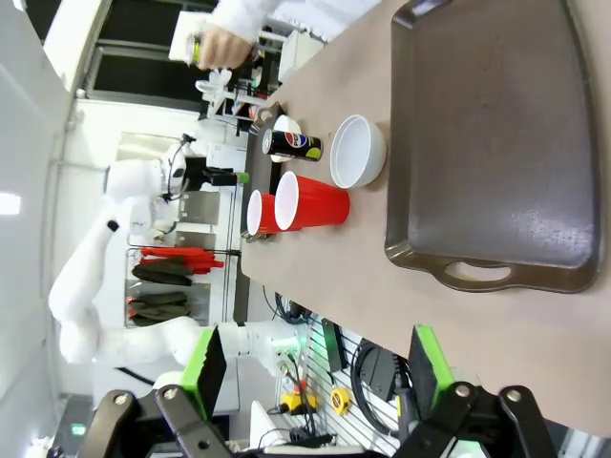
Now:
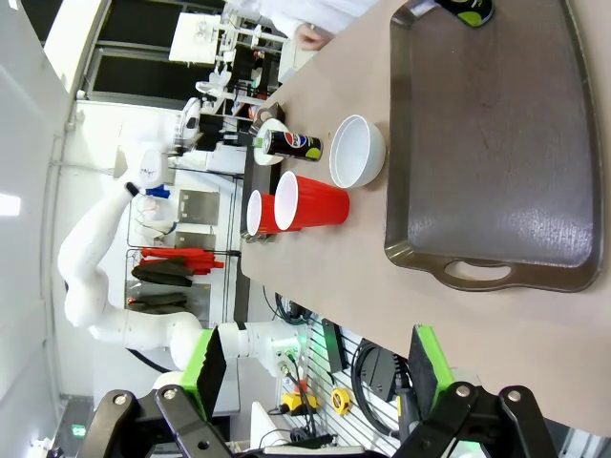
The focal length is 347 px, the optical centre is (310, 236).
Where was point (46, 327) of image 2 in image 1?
[46, 326]
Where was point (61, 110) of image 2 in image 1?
[61, 109]
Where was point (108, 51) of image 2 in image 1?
[108, 49]
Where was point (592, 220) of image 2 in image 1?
[592, 222]
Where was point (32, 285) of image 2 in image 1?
[32, 284]
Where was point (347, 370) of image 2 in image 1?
[347, 370]
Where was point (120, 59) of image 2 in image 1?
[121, 58]
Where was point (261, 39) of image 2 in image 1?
[261, 38]
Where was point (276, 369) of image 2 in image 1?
[276, 369]
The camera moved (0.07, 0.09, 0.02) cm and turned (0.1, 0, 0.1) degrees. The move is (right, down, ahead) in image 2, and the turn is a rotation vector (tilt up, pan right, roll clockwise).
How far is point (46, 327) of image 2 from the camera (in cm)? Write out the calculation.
Same point in image 1: (46, 326)
Lens distortion: too large to triangulate
Depth by eye ≈ 307.4 cm
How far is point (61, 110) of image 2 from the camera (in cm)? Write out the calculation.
Same point in image 1: (61, 109)
Lens distortion: too large to triangulate
Depth by eye ≈ 309.8 cm
